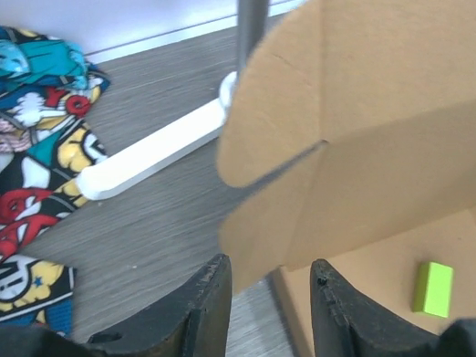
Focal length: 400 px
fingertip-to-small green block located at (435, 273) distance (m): 0.284
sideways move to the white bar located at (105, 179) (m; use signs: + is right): -0.158
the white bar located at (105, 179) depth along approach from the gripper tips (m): 0.182
